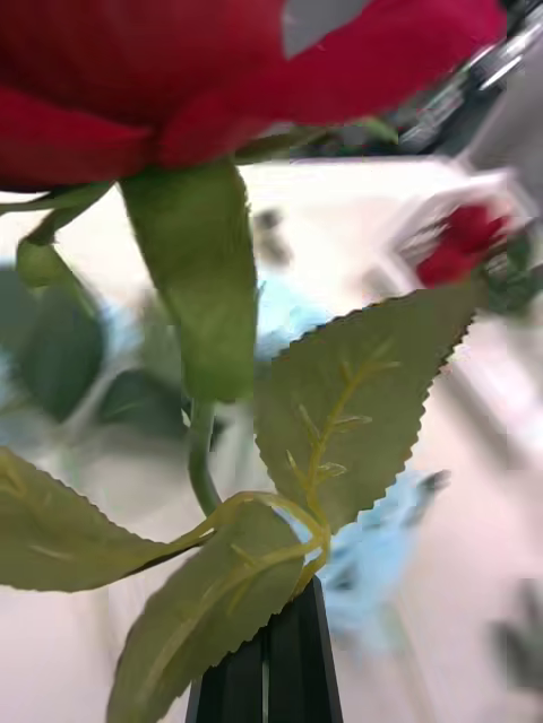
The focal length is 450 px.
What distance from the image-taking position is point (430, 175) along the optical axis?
2.686 feet

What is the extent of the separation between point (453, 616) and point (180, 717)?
0.245 m

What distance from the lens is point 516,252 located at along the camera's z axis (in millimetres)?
571

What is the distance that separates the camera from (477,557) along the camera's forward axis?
1.393 ft

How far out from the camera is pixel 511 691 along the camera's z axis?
37.1cm

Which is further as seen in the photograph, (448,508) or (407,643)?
(448,508)

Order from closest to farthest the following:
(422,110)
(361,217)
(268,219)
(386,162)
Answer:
(268,219), (361,217), (386,162), (422,110)

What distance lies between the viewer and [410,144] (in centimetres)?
212.0

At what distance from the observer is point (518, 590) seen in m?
0.429

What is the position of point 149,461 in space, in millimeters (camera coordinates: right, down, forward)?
(-86, 72, 319)

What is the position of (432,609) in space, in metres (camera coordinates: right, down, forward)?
(0.139, 0.211, 0.373)

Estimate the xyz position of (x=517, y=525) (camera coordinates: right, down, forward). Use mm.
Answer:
(267, 177, 473)

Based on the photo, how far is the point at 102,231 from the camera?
0.397 m

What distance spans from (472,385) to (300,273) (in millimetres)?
235

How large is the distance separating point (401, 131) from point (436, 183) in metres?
1.504

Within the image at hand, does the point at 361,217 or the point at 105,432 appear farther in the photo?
the point at 361,217

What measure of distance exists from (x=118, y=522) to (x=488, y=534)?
1.194 ft

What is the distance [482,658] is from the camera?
0.373 meters

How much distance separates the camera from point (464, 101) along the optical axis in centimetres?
178.6

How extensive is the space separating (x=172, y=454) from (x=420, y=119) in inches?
86.22

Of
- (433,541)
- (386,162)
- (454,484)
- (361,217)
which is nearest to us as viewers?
(433,541)

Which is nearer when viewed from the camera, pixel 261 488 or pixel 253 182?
pixel 261 488

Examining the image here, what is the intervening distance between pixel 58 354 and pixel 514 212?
654 millimetres
